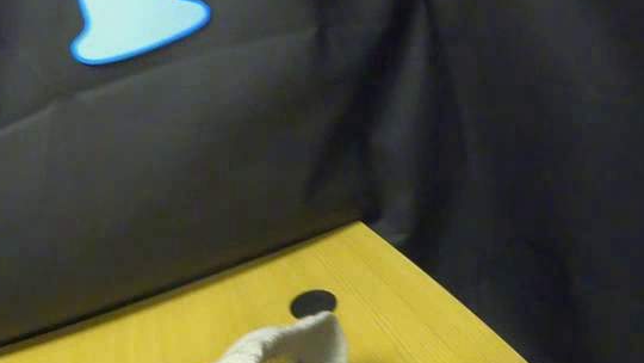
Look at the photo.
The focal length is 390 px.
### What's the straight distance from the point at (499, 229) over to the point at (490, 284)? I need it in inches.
The distance of the point at (499, 229) from the point at (490, 284) is about 4.8 in.

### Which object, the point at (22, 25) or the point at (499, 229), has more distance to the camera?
Of the point at (22, 25) and the point at (499, 229), the more remote from the camera is the point at (499, 229).

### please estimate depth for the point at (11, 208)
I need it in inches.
The range from the camera to the point at (11, 208) is 13.0 in.

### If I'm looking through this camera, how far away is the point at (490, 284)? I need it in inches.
From the look of it, the point at (490, 284) is 26.5 in from the camera.

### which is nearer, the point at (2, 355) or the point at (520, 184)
Of the point at (2, 355) and the point at (520, 184), the one in front from the camera's view is the point at (2, 355).

